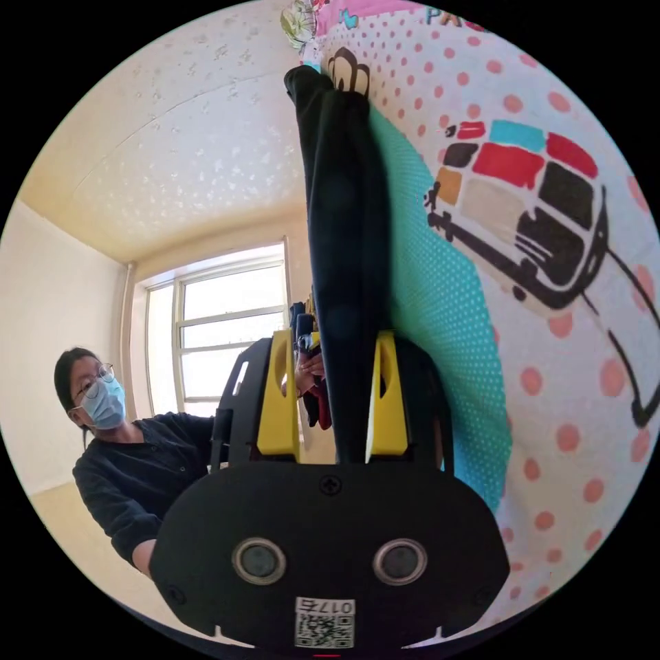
(1) Tell me the distance from the camera to the spot at pixel (x=241, y=484). In cm, please.
Solution: Around 4.2 cm
(2) Kindly provide the distance between the spot at pixel (x=408, y=437) and the spot at pixel (x=276, y=491). In cm, please.
Solution: Around 4.9 cm
(3) How far off is the spot at pixel (x=408, y=437) from whoever took this picture (cm)?
Solution: Around 6.2 cm
(4) Out of the spot at pixel (x=306, y=252) and the spot at pixel (x=276, y=491), which is closer in?
Solution: The spot at pixel (x=276, y=491)
(5) Please tell me the depth of the spot at pixel (x=243, y=470) as seen from the camera. In cm, please.
Solution: Around 4.6 cm
(6) What's the camera's distance to the spot at pixel (x=433, y=483) (cm)?
Solution: Around 4.1 cm
(7) Camera-to-spot at pixel (x=405, y=424) range (cm)?
Solution: Around 6.6 cm
(8) In three-dimensional space, how far apart are the spot at pixel (x=241, y=484) and the spot at pixel (x=243, y=470) (cm)?
Solution: Around 0.4 cm
